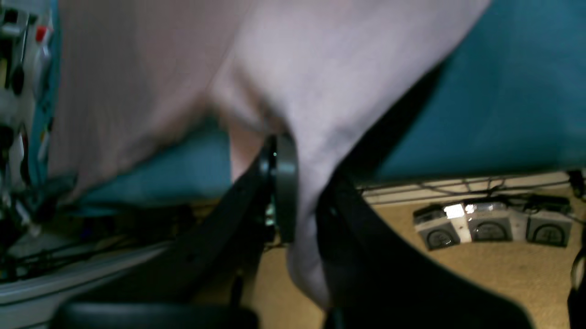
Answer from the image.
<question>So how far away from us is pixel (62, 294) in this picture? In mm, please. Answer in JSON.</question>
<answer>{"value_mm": 256}</answer>
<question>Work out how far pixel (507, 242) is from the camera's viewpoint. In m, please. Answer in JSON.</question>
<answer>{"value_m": 0.758}</answer>
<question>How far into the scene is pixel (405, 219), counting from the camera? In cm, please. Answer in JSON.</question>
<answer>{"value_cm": 93.4}</answer>
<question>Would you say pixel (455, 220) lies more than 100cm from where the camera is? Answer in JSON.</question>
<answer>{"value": false}</answer>
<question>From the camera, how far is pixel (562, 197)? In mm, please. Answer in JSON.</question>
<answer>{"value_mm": 693}</answer>
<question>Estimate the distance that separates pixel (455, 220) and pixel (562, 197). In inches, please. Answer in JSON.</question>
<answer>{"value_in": 10.8}</answer>
